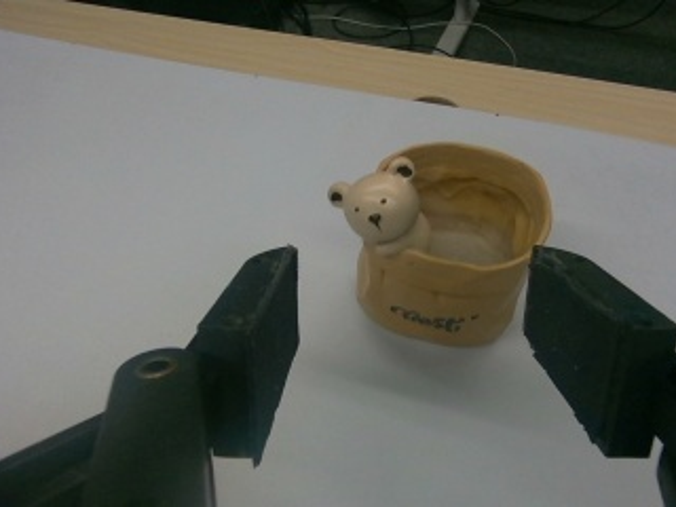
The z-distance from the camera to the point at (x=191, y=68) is 40.5 cm.
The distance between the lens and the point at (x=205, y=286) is 26.9 cm.
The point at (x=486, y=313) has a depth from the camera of 19.5 cm.
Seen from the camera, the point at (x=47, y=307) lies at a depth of 27.4 cm.
